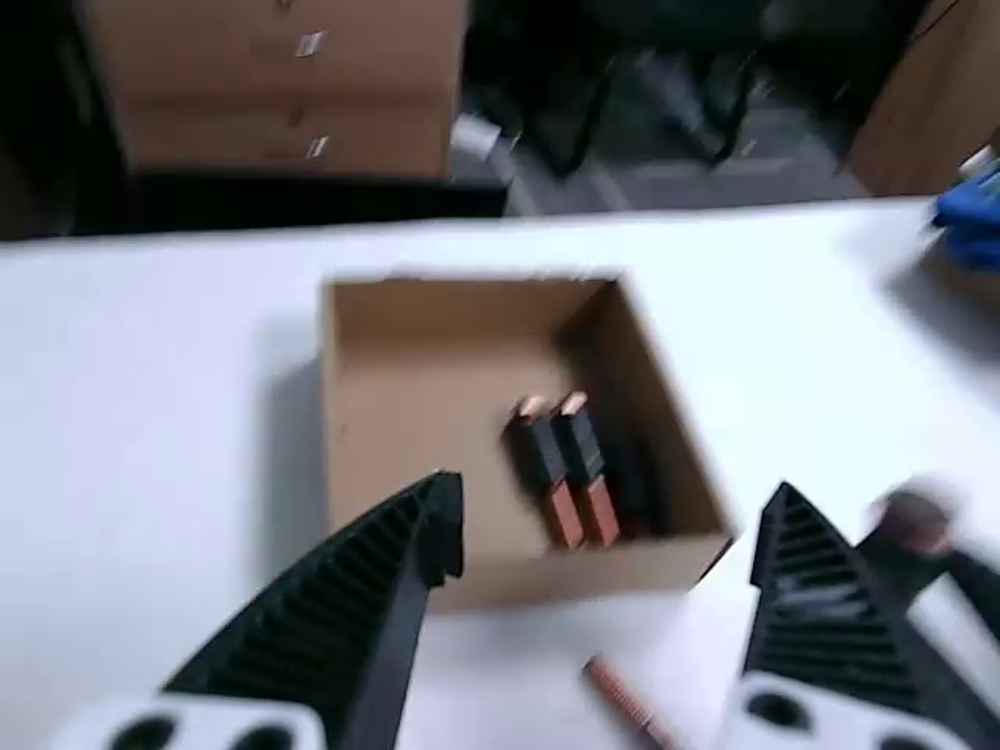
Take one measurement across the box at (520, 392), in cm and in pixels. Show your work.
True span ≈ 14.5 cm
Edge pixels: (514, 280), (533, 600)
Span in pixels = √((533 − 514)² + (600 − 280)²) = 321 px
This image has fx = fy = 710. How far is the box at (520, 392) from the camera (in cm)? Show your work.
Depth = focal length × true span ÷ span in pixels = 710 × 14.5 ÷ 321 = 32.1 cm
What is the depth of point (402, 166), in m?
1.055
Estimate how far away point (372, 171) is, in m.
1.049
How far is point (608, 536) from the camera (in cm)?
29.3
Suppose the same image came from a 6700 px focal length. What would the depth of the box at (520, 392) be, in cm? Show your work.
Depth = focal length × true span ÷ span in pixels = 6700 × 14.5 ÷ 321 = 302.6 cm
